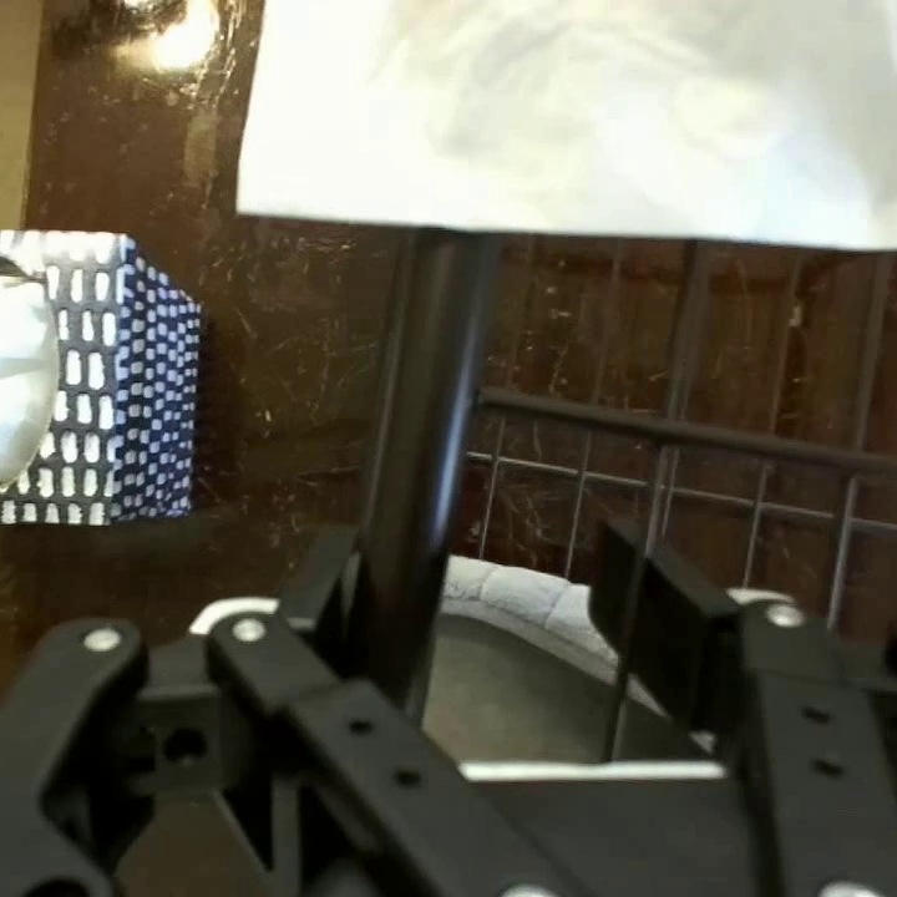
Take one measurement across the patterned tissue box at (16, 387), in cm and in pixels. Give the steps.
True size ≈ 11.1 cm
Endpoints: (10, 522), (23, 231)
Apparent size = √((23 − 10)² + (522 − 231)²) = 291 px
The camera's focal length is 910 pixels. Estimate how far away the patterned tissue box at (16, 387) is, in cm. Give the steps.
Depth = focal length × true size / apparent size = 910 × 11.1 / 291 = 34.7 cm
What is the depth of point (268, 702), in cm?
10.4
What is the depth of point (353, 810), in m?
0.088
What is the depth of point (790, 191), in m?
0.135
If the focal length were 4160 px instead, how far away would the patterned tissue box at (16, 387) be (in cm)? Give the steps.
Depth = focal length × true size / apparent size = 4160 × 11.1 / 291 = 158.7 cm
